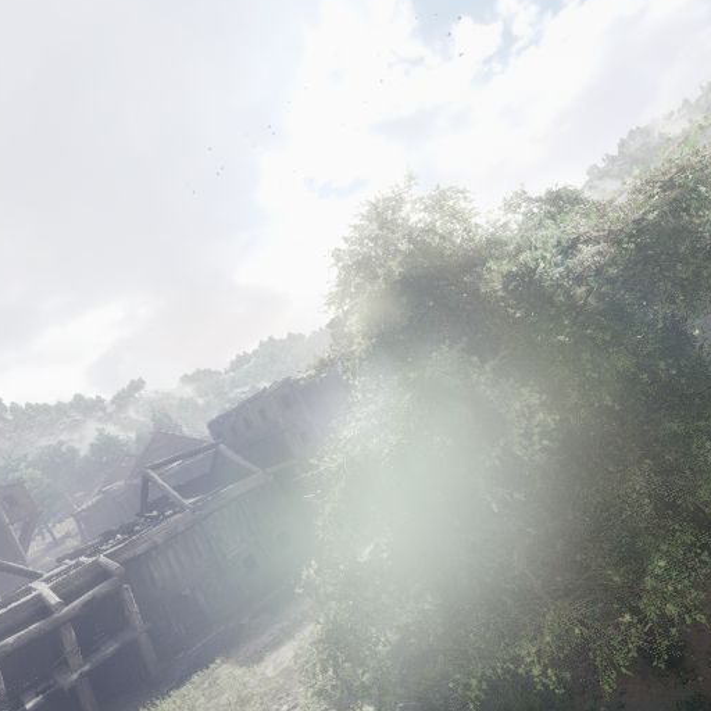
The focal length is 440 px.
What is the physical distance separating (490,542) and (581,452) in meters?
2.58

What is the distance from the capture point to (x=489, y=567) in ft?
21.3

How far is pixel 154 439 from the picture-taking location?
4179 cm

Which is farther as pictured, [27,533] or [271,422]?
[27,533]

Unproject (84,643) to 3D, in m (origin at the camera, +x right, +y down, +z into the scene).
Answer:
(-10.65, 11.35, 17.47)

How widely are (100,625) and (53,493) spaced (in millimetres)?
37729

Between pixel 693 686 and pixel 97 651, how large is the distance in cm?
2024

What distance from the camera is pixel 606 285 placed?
559 centimetres

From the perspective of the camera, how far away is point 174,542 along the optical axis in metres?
22.7

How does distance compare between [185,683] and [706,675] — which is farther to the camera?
[185,683]

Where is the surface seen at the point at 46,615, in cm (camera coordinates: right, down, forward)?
(-1294, 1095, 1867)

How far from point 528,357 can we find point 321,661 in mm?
4786

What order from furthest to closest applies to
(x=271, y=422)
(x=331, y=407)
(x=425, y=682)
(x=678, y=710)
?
(x=331, y=407) > (x=271, y=422) > (x=425, y=682) > (x=678, y=710)

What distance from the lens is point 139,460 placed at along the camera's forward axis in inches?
1580

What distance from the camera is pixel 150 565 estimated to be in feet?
71.1

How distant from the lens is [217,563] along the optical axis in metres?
23.4

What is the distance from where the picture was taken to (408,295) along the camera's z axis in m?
7.20

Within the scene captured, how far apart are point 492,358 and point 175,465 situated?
3990 centimetres

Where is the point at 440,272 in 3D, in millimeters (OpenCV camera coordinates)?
(1352, -1292, 7034)

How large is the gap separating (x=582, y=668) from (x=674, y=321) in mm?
8265

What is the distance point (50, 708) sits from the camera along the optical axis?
58.0 feet

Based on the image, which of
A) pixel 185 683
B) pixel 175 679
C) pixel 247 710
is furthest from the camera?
pixel 175 679

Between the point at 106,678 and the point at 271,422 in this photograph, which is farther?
the point at 271,422
